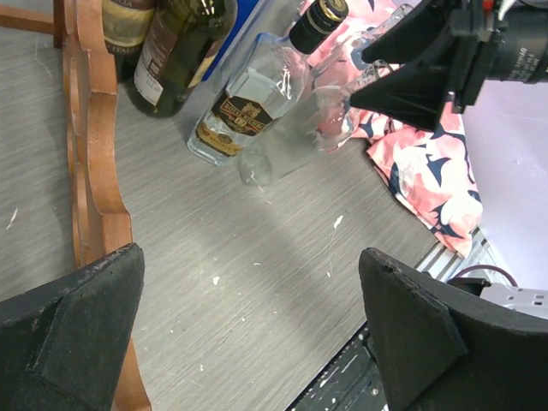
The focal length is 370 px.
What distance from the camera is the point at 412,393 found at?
0.098 m

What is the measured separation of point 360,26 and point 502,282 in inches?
23.18

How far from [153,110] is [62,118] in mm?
108

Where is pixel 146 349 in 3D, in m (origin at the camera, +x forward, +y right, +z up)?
(0.413, -0.146, -0.165)

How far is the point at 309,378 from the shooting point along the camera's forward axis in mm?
508

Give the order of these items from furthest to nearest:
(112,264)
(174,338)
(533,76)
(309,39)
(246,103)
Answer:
(174,338)
(246,103)
(309,39)
(533,76)
(112,264)

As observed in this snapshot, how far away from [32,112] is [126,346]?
15.90 inches

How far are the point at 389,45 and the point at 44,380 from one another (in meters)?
0.363

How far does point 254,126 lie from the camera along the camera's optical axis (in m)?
0.415

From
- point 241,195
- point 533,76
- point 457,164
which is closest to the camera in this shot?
point 533,76

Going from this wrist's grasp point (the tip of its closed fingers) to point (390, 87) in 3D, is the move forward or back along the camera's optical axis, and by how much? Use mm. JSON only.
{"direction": "forward", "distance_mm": 163}

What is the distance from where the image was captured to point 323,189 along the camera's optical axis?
2.009 ft

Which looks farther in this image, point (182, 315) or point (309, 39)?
point (182, 315)

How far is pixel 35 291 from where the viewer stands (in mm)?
91

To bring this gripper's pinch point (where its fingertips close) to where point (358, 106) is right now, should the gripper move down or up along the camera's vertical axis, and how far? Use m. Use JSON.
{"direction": "up", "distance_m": 0.109}

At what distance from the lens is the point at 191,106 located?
52.7cm

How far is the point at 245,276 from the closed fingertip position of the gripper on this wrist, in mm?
362

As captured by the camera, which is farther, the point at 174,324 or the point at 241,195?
the point at 241,195

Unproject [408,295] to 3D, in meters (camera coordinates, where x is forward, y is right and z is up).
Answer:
(0.101, 0.036, -0.024)

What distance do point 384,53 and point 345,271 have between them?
0.343 metres

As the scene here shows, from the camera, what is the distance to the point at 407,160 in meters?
0.649

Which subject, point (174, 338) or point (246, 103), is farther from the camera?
point (174, 338)

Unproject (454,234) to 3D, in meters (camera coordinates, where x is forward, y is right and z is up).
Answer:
(0.709, 0.337, -0.054)

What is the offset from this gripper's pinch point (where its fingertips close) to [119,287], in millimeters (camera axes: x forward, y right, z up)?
(-31, -41, -8)

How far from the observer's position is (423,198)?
0.669 metres

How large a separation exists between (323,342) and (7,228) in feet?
1.392

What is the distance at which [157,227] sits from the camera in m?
0.457
